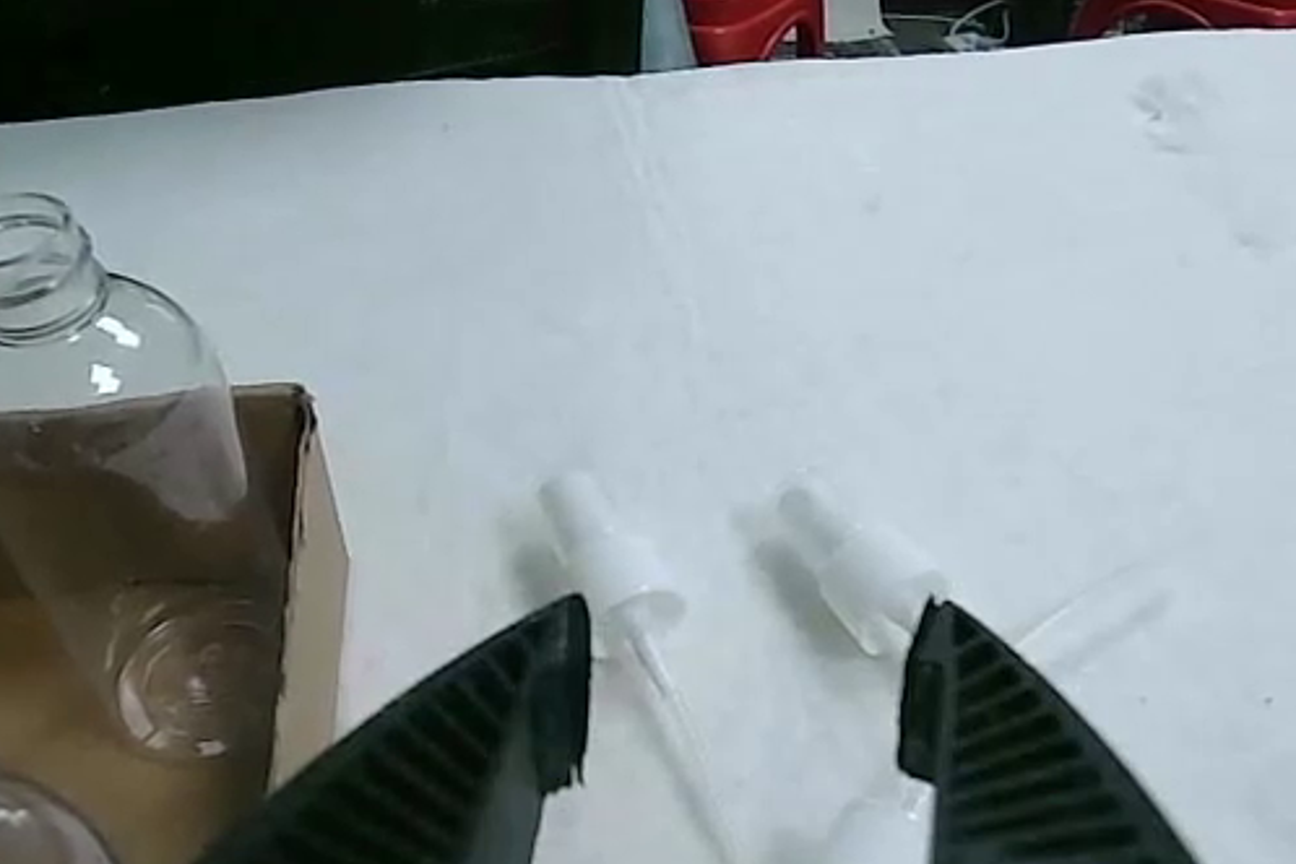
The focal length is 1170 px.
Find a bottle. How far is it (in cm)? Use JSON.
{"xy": [84, 396], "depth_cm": 18.1}
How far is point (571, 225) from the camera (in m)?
0.386
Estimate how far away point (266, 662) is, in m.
0.236
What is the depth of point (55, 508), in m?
0.191
